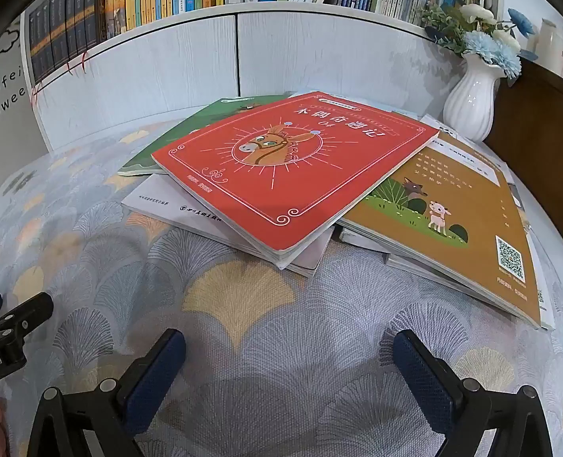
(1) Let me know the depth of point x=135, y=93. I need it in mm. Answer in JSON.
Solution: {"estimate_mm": 341}
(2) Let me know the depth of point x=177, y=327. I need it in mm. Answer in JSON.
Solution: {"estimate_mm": 115}
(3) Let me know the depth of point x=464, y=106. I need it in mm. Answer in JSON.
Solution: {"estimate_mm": 271}
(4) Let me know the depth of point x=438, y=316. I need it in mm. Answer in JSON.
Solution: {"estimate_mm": 112}
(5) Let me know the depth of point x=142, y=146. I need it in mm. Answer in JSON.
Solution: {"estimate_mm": 260}
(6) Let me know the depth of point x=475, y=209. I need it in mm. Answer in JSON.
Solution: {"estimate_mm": 144}
